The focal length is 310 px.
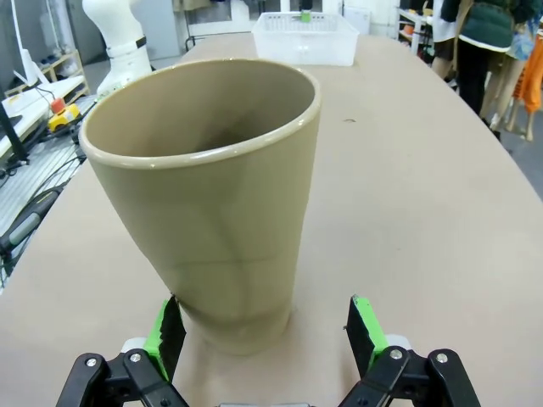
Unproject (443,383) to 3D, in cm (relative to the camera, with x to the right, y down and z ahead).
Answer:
(5.6, 5.5, 8.0)

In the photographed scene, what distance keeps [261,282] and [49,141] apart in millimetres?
911

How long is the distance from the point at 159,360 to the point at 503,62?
2280 millimetres

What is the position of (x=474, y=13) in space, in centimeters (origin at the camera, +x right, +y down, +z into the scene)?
(106.4, -107.3, 111.7)

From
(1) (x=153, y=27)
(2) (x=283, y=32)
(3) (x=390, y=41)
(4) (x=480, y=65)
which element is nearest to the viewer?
(2) (x=283, y=32)

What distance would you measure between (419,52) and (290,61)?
2.551m

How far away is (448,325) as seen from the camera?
0.193m

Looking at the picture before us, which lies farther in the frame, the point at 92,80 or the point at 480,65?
the point at 92,80

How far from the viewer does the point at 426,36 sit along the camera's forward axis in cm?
218.1

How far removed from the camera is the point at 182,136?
142mm

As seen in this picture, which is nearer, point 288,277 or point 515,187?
point 288,277

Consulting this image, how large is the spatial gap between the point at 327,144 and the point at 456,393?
0.316 meters

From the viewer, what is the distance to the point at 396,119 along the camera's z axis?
1.310ft

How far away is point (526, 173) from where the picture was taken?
5.426 feet

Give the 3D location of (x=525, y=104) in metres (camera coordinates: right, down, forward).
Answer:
(2.082, -0.917, 1.806)

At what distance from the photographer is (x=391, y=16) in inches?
120.63

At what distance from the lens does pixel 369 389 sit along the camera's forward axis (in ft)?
0.273

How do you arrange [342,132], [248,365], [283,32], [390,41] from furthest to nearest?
[390,41]
[283,32]
[342,132]
[248,365]

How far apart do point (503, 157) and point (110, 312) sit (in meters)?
0.494

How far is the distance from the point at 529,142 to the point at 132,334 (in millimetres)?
2991

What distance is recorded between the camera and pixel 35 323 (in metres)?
0.197

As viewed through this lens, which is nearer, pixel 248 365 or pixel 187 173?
pixel 187 173

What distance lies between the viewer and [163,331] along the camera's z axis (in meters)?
0.117
